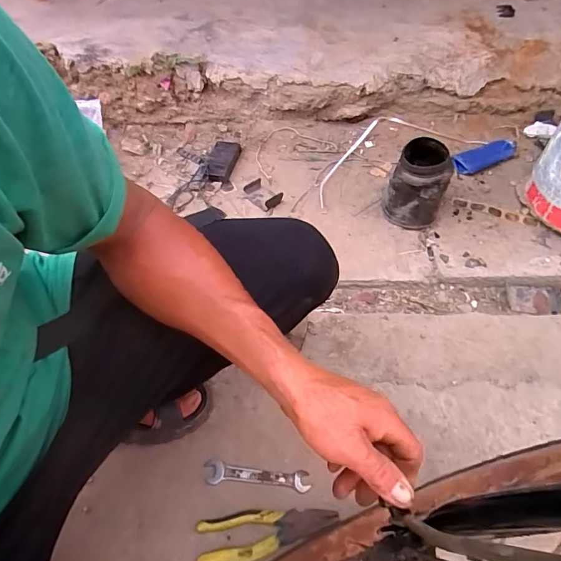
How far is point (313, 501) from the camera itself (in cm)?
61.7

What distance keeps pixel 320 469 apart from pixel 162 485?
0.242 meters

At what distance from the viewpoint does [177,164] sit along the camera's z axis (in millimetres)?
1175

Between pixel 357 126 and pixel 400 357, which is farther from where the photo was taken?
pixel 357 126

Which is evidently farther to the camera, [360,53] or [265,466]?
[360,53]

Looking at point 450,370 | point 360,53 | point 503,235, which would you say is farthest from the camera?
point 360,53

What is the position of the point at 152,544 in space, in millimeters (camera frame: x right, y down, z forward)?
(-179, 367, 610)

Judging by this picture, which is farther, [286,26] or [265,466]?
[286,26]

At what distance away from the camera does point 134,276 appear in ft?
1.267

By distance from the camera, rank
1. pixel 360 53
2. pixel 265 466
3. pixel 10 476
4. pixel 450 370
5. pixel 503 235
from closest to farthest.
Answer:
pixel 10 476
pixel 265 466
pixel 450 370
pixel 503 235
pixel 360 53

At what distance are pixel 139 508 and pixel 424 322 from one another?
1.904ft

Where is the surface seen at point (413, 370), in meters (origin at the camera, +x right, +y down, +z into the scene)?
(0.242, 0.159, 0.739)

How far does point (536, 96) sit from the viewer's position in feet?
3.878

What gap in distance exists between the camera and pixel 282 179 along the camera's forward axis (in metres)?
1.084

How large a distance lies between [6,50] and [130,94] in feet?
3.840

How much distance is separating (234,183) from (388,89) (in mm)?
565

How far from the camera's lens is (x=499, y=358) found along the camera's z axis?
0.743 metres

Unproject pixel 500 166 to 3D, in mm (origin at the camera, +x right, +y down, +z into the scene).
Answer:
(617, -320, 1077)

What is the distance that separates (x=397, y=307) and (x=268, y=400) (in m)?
0.339

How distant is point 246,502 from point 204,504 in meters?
0.063

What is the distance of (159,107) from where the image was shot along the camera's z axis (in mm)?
1229

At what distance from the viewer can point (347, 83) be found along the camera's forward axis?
1123mm

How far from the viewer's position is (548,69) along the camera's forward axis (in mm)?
1170
